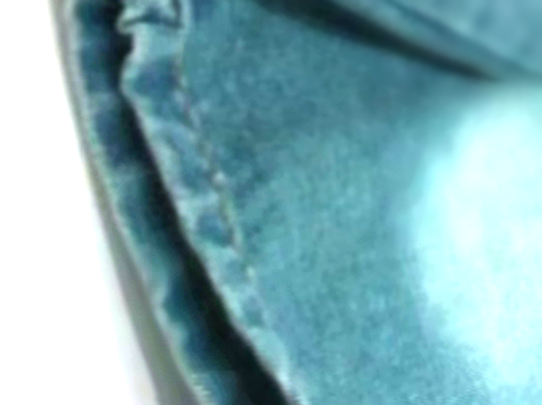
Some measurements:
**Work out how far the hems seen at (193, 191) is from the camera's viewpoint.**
0.194 metres.

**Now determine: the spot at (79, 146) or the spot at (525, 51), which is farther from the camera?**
The spot at (525, 51).

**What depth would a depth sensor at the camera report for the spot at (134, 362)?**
0.184 metres.

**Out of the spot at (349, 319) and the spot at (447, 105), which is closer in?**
The spot at (349, 319).

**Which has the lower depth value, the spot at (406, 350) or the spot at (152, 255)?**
The spot at (152, 255).

